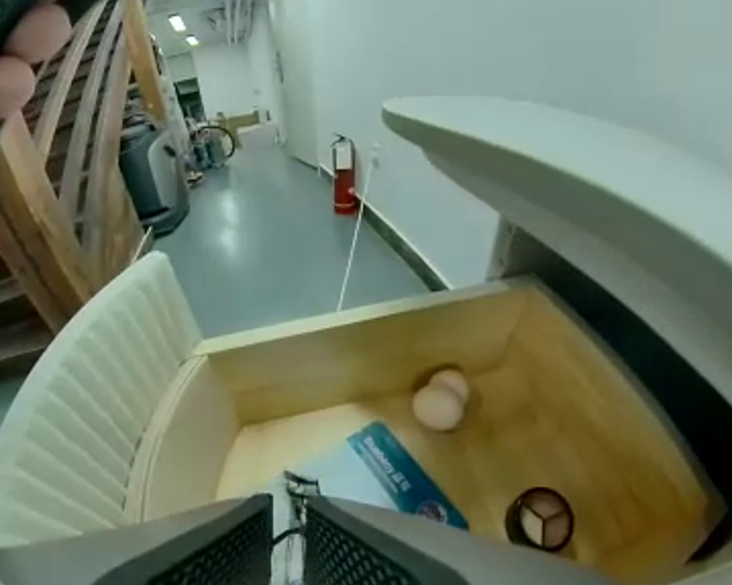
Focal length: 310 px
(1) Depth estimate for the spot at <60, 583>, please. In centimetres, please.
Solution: 2.4 centimetres
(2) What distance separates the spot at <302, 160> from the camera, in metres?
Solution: 2.855 metres
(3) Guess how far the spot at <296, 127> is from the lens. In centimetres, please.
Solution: 274.7 centimetres
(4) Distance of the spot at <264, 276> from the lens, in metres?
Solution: 1.429 metres
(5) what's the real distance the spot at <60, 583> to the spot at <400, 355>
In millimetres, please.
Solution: 229 millimetres
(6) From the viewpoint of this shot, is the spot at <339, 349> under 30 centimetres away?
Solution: yes
